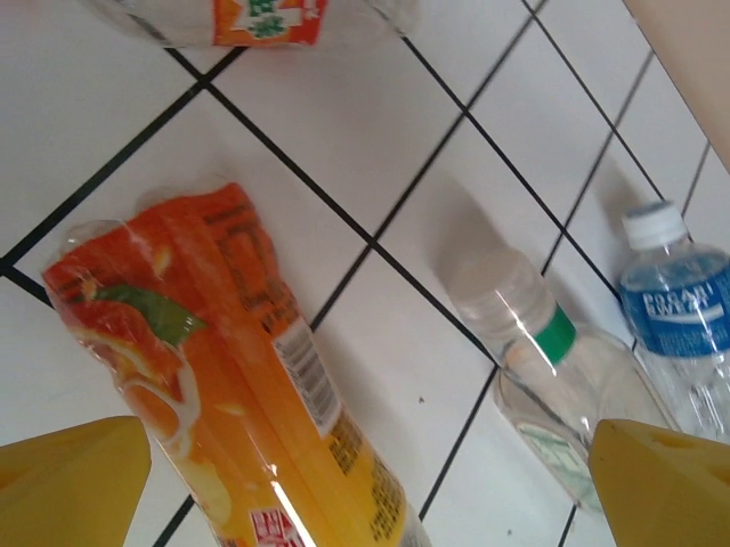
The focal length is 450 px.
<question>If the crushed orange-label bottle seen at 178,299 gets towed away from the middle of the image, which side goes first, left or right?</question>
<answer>Left.</answer>
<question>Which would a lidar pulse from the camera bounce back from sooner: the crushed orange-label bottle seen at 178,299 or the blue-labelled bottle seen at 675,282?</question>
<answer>The crushed orange-label bottle.</answer>
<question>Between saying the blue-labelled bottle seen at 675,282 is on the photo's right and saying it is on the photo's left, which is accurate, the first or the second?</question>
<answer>The first.</answer>
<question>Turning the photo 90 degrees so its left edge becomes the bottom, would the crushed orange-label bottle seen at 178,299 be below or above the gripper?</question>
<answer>Below.</answer>
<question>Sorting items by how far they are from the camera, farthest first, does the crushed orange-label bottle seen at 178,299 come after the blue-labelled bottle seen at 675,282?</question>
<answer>Yes.</answer>
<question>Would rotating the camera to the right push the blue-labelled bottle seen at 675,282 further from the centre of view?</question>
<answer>No.</answer>
